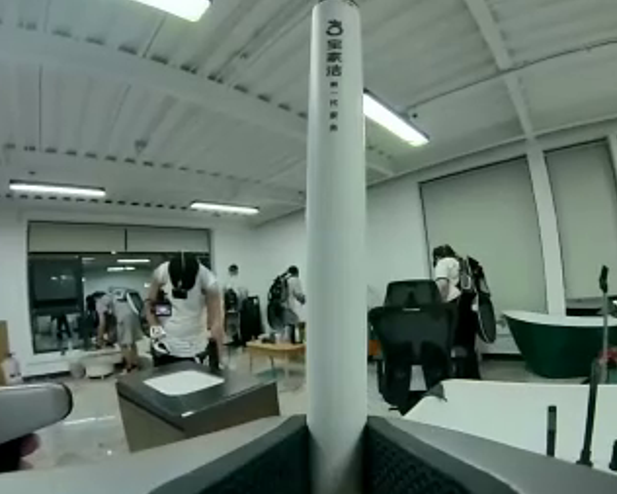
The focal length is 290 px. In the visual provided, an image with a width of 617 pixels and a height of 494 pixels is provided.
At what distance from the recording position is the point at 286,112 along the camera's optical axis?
265.3 cm

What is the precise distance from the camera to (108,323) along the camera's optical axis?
14.343ft

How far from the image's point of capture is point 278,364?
13.358ft

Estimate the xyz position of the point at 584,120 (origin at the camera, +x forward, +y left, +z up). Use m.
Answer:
(2.258, -2.912, 1.437)

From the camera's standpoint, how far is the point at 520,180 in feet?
9.937

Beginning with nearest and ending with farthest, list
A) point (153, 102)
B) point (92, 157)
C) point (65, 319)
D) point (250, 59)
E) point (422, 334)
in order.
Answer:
point (422, 334), point (250, 59), point (153, 102), point (92, 157), point (65, 319)

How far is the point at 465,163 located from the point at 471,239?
1.023 m

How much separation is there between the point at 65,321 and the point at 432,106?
5958 mm

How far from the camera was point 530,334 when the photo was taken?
2258 mm

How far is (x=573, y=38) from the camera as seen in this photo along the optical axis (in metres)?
1.463

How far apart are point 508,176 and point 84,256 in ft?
20.955

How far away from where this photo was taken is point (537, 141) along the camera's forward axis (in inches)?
110.62

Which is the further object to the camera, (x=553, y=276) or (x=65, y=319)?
(x=65, y=319)

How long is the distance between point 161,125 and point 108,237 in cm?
287.1

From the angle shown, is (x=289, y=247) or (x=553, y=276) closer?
(x=553, y=276)

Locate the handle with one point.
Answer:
(332, 248)

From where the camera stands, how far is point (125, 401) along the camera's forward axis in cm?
120.1

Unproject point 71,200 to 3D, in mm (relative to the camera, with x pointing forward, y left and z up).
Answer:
(4114, 3832, 797)
